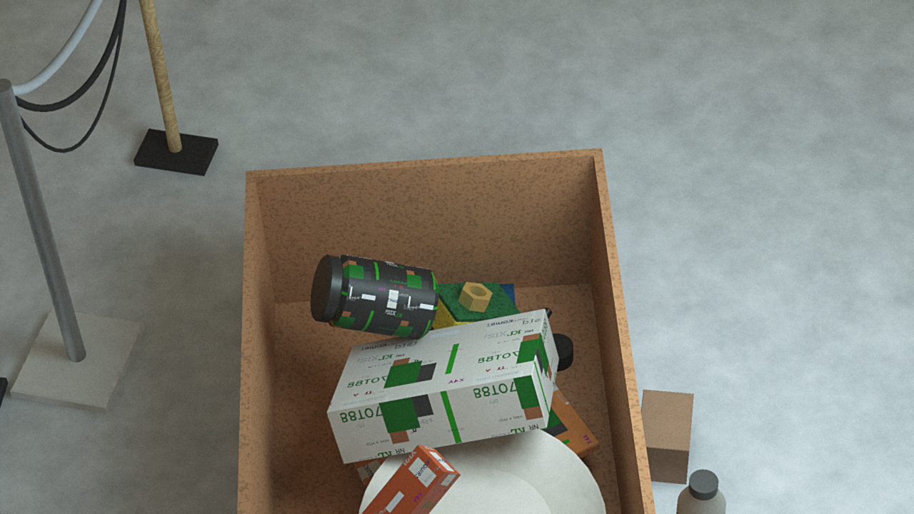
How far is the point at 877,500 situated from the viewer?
7.056 feet

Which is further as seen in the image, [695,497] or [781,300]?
[781,300]

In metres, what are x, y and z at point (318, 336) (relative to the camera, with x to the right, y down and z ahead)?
(-0.163, 0.094, 2.332)

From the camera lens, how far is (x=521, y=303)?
7.725 ft

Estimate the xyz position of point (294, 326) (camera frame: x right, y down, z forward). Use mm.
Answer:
(-192, 82, 2344)

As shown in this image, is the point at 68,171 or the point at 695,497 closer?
the point at 695,497

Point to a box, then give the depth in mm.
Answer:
(445, 387), 2024 mm

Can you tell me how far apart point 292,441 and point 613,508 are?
1.215ft

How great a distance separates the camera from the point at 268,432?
7.102ft

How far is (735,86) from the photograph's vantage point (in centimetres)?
259.7

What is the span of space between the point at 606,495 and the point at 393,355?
0.281 meters

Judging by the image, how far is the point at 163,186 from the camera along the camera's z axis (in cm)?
251.2

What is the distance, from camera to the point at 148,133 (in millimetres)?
2557

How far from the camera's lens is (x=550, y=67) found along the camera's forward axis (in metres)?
2.634

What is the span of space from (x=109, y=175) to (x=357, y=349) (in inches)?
20.89

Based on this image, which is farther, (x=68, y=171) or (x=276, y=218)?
(x=68, y=171)

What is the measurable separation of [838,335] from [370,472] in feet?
1.888

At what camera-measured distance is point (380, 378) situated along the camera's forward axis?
208.7 cm
